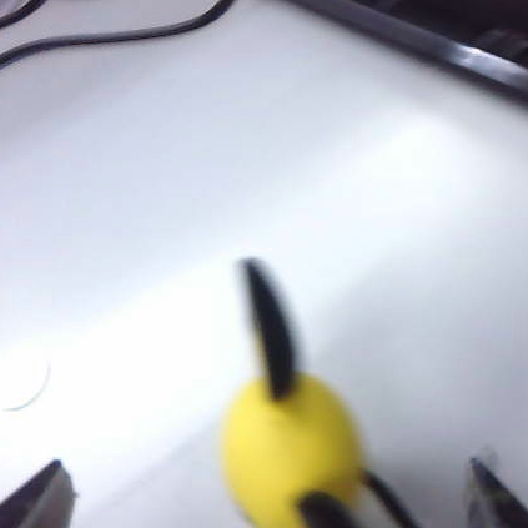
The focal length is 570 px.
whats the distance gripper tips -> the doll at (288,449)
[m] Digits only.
0.016
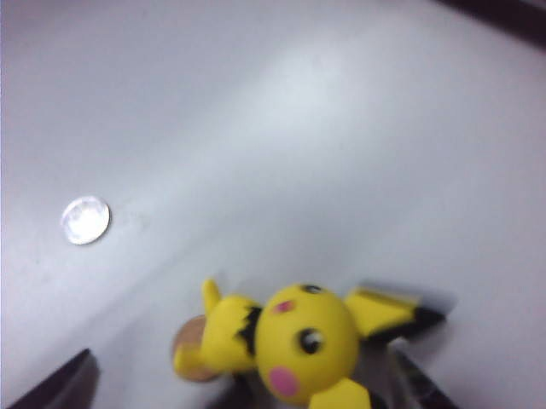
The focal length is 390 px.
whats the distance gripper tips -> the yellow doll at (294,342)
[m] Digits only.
0.014
